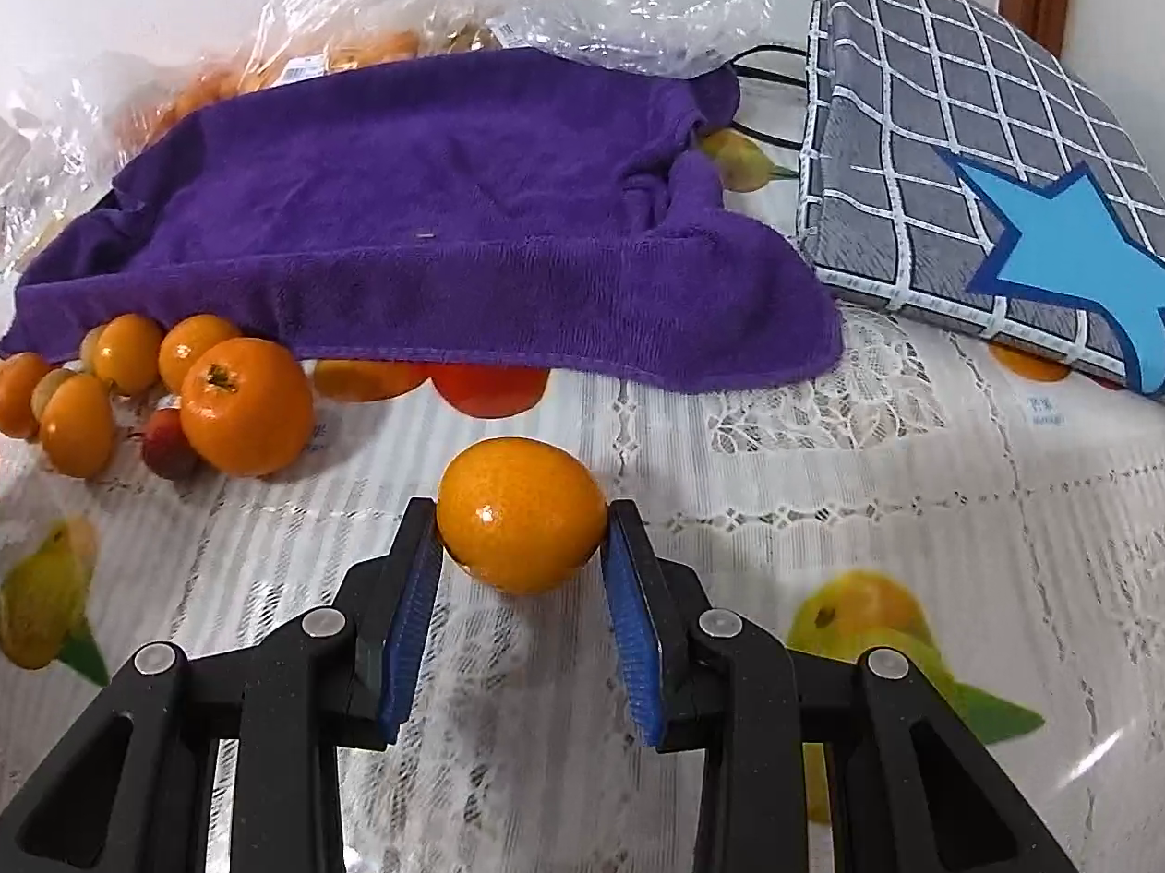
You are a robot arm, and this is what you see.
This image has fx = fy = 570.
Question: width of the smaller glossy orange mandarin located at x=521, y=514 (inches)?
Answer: 1.3 inches

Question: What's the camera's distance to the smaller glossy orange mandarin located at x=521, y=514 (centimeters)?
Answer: 10.3 centimeters

